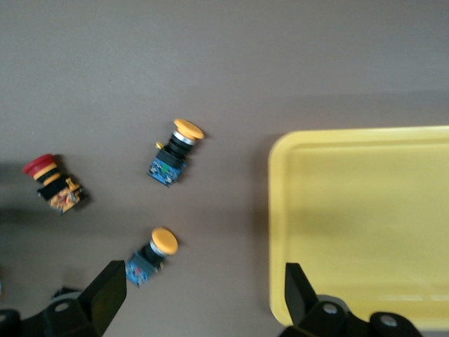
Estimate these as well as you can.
(1) Distance, please: fingertips to the yellow tray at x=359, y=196. No need to be exact. Use a full sentence.
Solution: From the fingertips, the distance to the yellow tray comes to 263 mm.
(2) In which direction and by how much should the end effector translate sideways to align with the yellow button at x=164, y=239? No need to be exact. Use a full sentence.
Solution: The lateral move that lines the hand up with the yellow button at x=164, y=239 is 68 mm to the left.
(3) Would moving the gripper 300 mm in its pointing direction leave it still before the yellow button at x=164, y=239?
Solution: no
